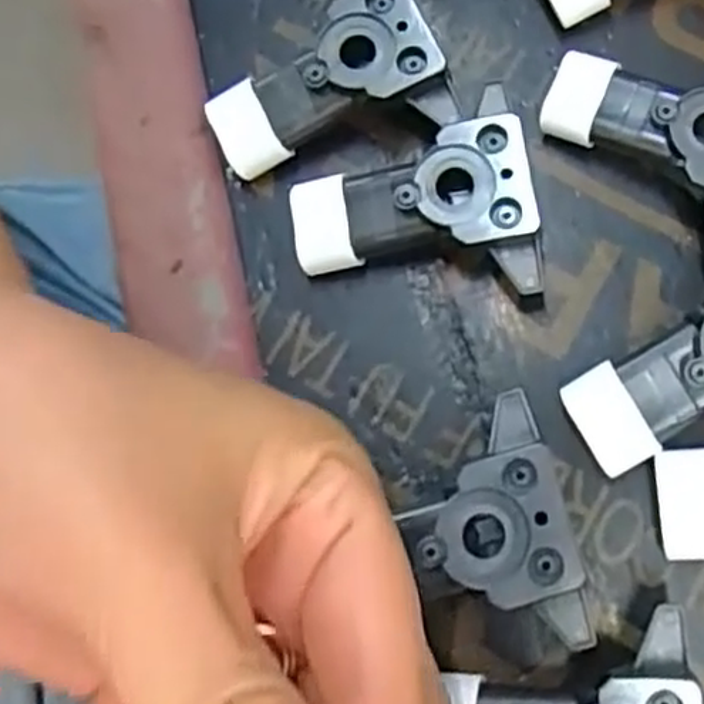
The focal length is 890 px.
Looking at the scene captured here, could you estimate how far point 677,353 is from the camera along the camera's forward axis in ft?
0.714

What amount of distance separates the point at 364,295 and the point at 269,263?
0.028 metres

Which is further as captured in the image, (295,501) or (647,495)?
(647,495)

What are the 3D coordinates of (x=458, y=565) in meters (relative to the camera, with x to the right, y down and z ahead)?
(0.025, 0.047, 0.216)

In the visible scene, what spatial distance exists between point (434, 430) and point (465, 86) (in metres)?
0.099

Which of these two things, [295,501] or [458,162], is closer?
[295,501]

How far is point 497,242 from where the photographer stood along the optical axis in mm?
223

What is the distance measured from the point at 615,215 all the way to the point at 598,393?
52 mm

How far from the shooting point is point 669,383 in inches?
8.63

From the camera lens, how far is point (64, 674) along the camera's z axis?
0.192m

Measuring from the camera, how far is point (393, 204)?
23.2cm

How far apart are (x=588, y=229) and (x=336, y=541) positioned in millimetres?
118

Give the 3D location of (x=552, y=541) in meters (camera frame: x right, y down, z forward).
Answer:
(0.046, 0.042, 0.211)

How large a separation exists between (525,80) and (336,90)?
0.185 feet

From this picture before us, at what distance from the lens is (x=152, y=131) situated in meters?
0.256

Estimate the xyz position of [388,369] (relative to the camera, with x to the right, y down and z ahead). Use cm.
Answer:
(1.1, 0.4, 24.6)

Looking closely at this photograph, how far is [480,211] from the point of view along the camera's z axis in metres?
0.222

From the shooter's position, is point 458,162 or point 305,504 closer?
point 305,504

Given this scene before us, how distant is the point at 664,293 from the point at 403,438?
0.080 m

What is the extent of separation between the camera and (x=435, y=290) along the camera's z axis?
0.808 ft

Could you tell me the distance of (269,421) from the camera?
0.179 m
